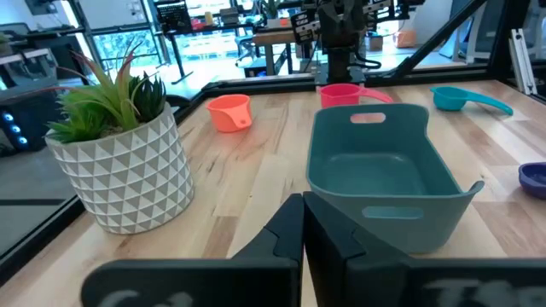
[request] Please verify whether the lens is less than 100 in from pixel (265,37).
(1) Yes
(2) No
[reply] 1
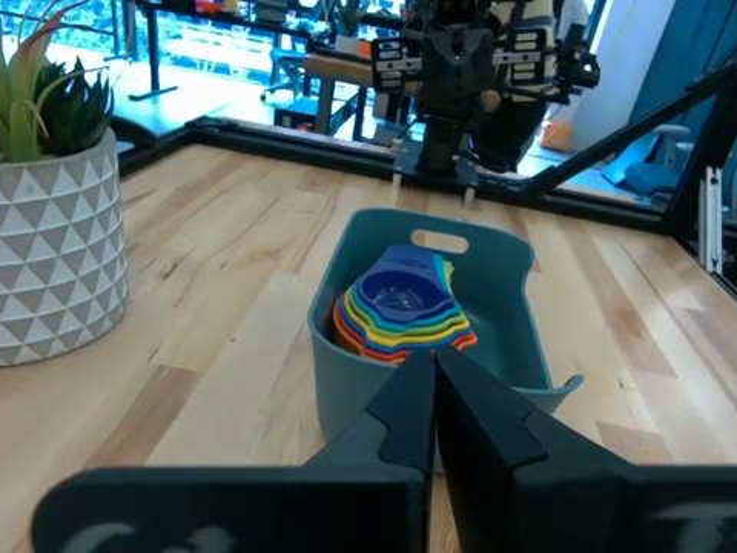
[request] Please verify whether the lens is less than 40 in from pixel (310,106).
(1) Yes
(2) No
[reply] 2
